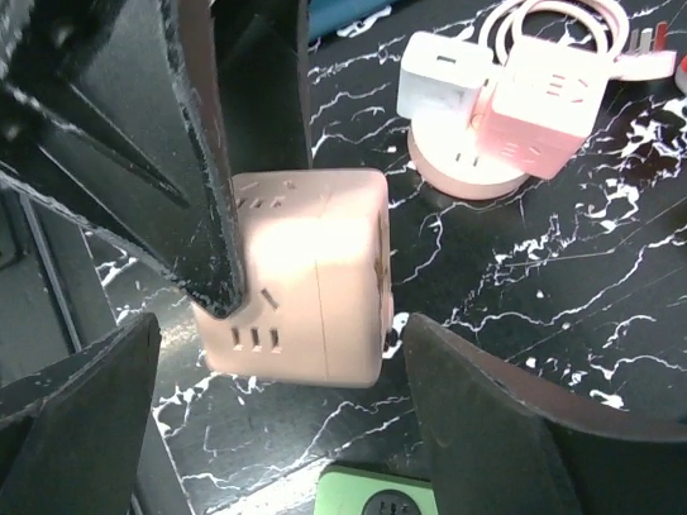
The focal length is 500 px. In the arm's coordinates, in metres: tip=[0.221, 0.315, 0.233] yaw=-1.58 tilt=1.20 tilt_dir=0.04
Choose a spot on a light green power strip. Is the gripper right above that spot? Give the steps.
Light green power strip: at (346, 491)
Where the gripper would land: (281, 324)
Gap right in the picture: about 0.012 m
Gap up in the picture: about -0.068 m
Picture right, in the arm's axes = (cos(yaw), sin(yaw)) = (cos(-1.58), sin(-1.58)) = (-0.009, -1.000)
Picture up, in the arm's axes = (-sin(yaw), cos(yaw)) = (1.000, -0.009)
Move = gap right * picture right + gap up * picture up = 0.012 * (-0.009, -1.000) + (-0.068) * (1.000, -0.009) = (-0.068, -0.011) m
New position = tip + move = (0.221, 0.315) + (-0.068, -0.011) = (0.153, 0.304) m
Length of the move = sqrt((-0.068)^2 + (-0.011)^2) = 0.069 m
Lined up (within 0.02 m)? 0.069 >= 0.02, so no
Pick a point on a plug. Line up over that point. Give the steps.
Plug: at (311, 324)
Where the gripper would land: (281, 324)
Gap right in the picture: about 0.009 m
Gap up in the picture: about -0.002 m
Picture right, in the arm's axes = (cos(yaw), sin(yaw)) = (cos(-1.58), sin(-1.58)) = (-0.009, -1.000)
Picture up, in the arm's axes = (-sin(yaw), cos(yaw)) = (1.000, -0.009)
Move = gap right * picture right + gap up * picture up = 0.009 * (-0.009, -1.000) + (-0.002) * (1.000, -0.009) = (-0.002, -0.009) m
New position = tip + move = (0.221, 0.315) + (-0.002, -0.009) = (0.219, 0.306) m
Length of the move = sqrt((-0.002)^2 + (-0.009)^2) = 0.009 m
Lined up to begin with (within 0.02 m)? 0.009 < 0.02, so yes
